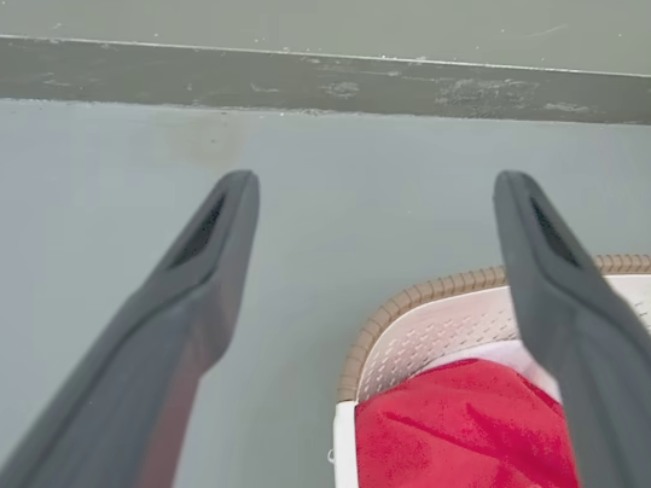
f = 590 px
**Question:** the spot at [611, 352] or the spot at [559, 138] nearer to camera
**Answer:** the spot at [611, 352]

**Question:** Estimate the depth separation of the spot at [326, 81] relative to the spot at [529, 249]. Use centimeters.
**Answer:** 42.6 centimetres

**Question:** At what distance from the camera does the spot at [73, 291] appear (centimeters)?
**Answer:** 45.3 centimetres

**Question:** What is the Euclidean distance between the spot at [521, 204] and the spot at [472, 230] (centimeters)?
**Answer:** 43.1 centimetres

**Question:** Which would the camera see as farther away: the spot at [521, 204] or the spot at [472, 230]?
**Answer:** the spot at [472, 230]

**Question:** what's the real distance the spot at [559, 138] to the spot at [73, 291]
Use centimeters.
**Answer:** 45.8 centimetres

